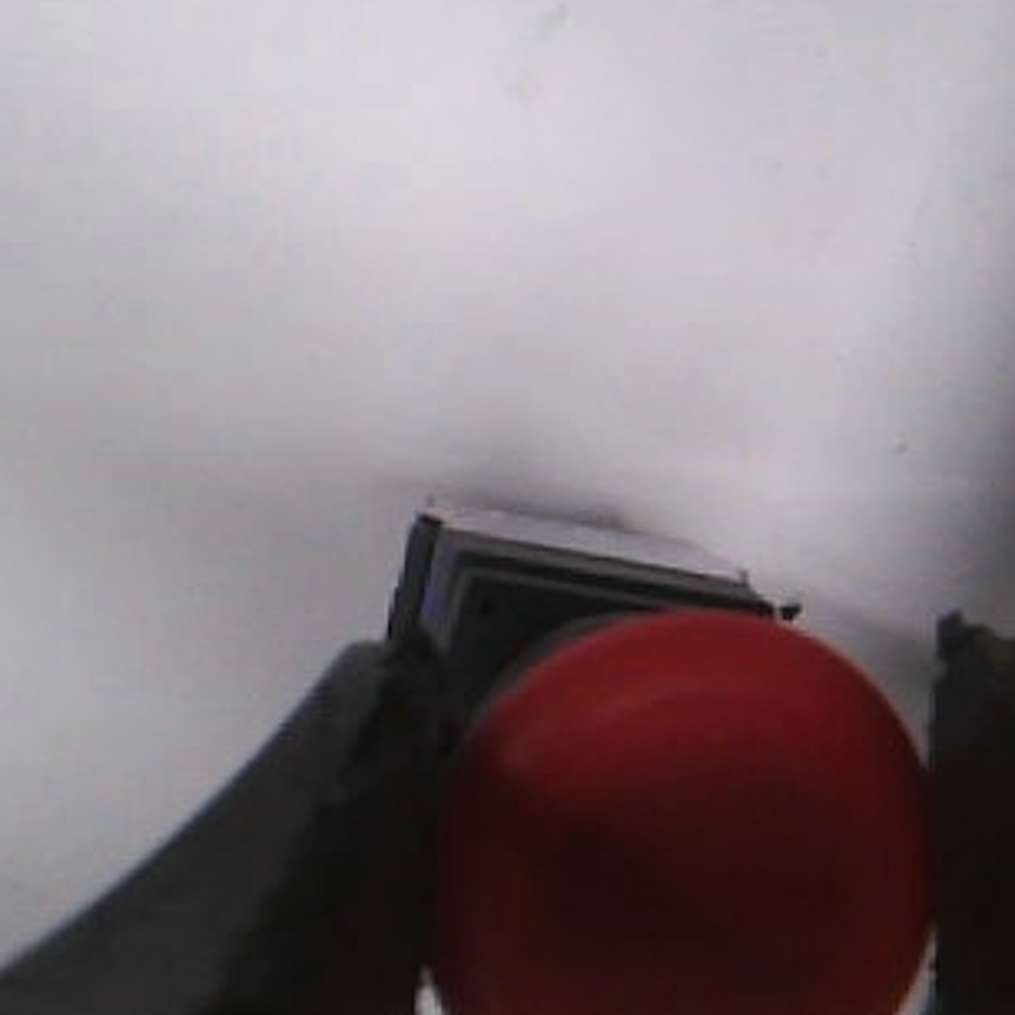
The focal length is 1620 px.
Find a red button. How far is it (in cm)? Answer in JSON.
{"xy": [681, 920], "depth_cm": 11.2}
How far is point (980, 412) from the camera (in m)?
0.22
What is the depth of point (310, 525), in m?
0.20
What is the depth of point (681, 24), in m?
0.21
